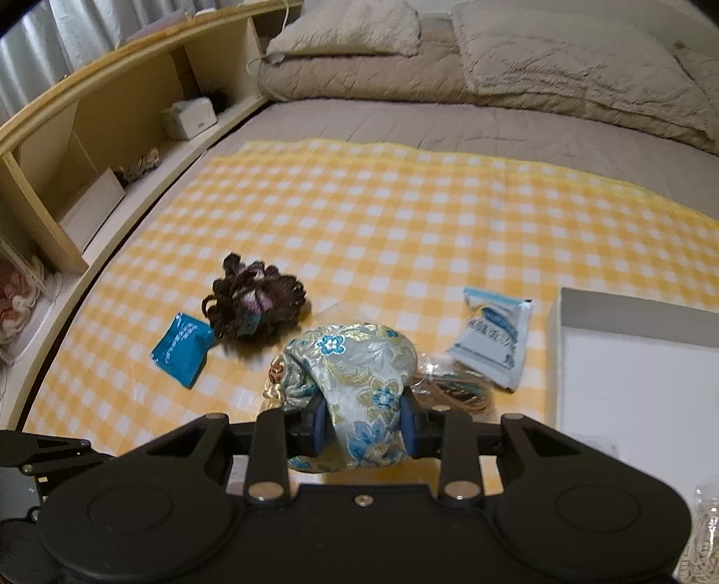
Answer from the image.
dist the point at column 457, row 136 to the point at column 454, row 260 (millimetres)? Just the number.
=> 321
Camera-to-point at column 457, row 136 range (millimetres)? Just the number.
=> 527
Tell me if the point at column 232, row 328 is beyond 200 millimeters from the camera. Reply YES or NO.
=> YES
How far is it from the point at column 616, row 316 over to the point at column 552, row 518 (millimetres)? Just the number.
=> 275
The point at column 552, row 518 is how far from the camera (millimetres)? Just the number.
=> 43
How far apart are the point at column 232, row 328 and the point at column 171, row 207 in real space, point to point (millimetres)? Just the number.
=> 354
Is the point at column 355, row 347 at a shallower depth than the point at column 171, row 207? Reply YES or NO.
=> YES
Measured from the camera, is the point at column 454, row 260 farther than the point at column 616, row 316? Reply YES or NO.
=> YES
